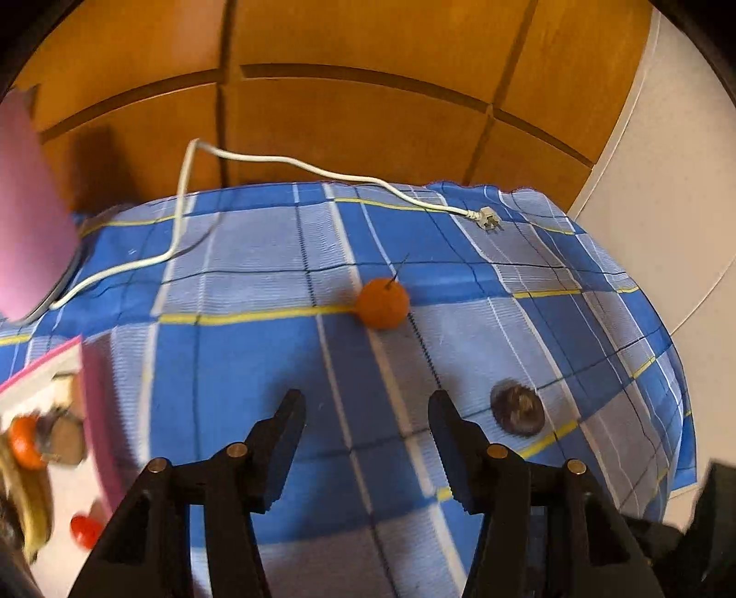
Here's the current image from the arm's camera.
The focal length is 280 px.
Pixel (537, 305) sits 11.3 inches from the camera.
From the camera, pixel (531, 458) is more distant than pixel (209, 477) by 4.5 inches.
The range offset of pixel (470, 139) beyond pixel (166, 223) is 4.5 inches.
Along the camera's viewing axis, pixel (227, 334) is 7.4 inches out.
